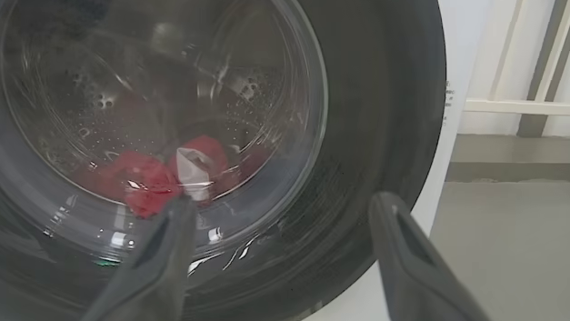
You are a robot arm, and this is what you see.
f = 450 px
For point (445, 231) versus point (105, 7), the deeper object is point (445, 231).
The distance between the lens and point (527, 18) is 1.62 m.
The distance between the lens and point (156, 88) is 0.49 m.
